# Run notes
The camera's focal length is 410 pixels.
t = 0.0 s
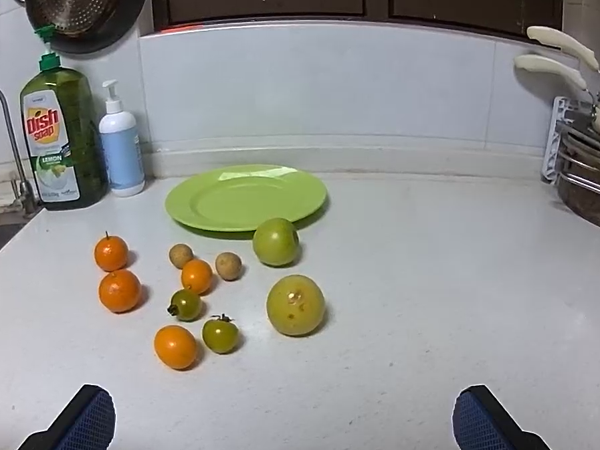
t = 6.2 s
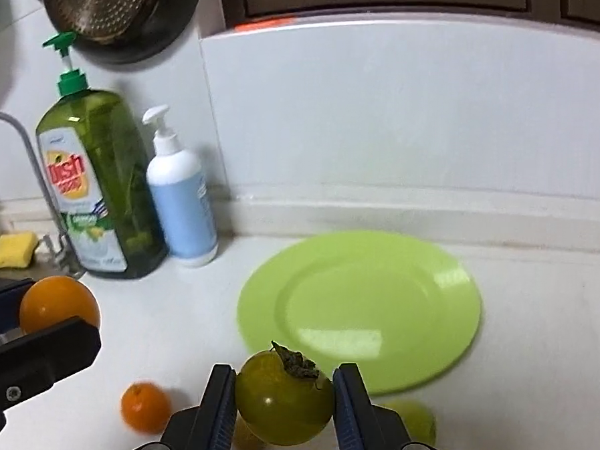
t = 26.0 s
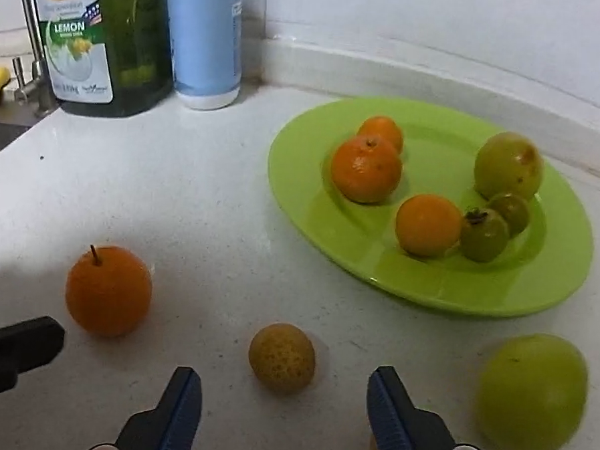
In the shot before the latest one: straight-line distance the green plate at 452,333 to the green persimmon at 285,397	25.0 centimetres
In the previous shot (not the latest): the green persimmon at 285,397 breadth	3.0 centimetres
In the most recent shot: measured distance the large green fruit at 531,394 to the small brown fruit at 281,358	9.4 centimetres
